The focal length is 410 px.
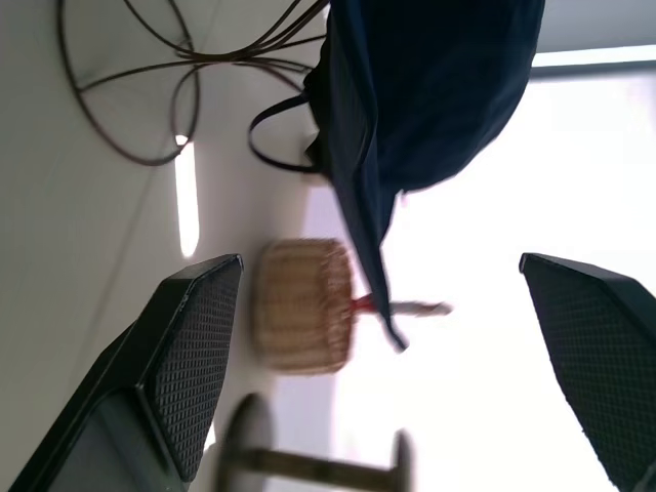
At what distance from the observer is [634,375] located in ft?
0.22

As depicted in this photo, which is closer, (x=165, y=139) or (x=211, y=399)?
(x=211, y=399)

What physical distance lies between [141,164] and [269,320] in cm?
25.9

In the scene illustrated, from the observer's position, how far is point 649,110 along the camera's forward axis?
3.050 ft

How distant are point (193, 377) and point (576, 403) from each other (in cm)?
7.6

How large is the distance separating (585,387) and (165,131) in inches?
14.61

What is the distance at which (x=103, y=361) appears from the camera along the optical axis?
0.204 feet

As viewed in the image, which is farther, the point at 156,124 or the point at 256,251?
the point at 256,251

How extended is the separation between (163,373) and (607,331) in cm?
7.5

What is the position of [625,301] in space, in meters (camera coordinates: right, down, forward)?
(0.053, 0.010, 0.070)

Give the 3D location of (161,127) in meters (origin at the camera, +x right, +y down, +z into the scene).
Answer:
(-0.144, -0.106, 0.361)

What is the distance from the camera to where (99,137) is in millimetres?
294

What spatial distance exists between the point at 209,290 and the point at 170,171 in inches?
12.83

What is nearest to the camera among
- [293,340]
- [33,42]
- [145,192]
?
[33,42]

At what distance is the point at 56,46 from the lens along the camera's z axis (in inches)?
10.35

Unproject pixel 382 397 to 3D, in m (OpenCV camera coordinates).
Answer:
(0.106, 0.266, 0.709)

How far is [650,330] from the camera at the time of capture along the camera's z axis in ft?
0.21

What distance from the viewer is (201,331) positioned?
75 mm

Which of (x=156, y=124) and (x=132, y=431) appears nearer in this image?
(x=132, y=431)

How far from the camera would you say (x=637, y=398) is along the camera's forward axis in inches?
2.65

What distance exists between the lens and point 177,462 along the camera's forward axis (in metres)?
0.07

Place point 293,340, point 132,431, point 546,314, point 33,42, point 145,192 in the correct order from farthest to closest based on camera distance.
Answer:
1. point 293,340
2. point 145,192
3. point 33,42
4. point 546,314
5. point 132,431
